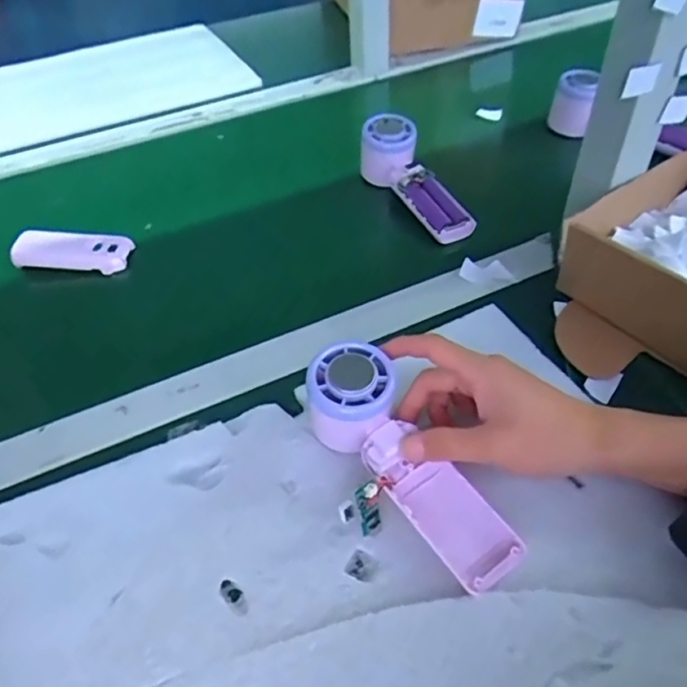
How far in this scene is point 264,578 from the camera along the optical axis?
340 millimetres

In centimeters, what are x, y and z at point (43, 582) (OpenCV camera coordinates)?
(-17.3, 13.8, 33.8)

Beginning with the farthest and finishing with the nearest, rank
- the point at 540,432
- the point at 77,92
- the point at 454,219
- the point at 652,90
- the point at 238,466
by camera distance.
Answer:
the point at 77,92 → the point at 454,219 → the point at 652,90 → the point at 238,466 → the point at 540,432

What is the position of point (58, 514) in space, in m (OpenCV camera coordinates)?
(-0.178, 0.107, 0.366)

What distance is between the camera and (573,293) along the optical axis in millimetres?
470

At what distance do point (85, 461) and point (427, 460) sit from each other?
235 mm

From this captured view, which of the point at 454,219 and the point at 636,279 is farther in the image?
the point at 454,219

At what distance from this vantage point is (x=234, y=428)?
409 millimetres

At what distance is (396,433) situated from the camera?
365mm

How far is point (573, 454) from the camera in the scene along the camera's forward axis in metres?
0.34

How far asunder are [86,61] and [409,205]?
1.859 ft

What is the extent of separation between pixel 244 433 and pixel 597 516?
0.758ft

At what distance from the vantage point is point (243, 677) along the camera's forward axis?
30.2 centimetres

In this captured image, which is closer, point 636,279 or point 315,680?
point 315,680

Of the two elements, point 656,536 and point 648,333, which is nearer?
point 656,536

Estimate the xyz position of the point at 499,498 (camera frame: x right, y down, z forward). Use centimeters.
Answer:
(9.3, 9.2, 35.0)

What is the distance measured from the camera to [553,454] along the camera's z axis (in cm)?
34.1

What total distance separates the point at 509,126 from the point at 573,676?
2.536 ft

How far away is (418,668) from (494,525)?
0.287ft

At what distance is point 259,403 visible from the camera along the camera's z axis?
42.4cm

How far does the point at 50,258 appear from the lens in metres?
0.55

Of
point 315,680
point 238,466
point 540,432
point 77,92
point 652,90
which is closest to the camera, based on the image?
point 315,680

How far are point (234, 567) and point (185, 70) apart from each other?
2.352 ft
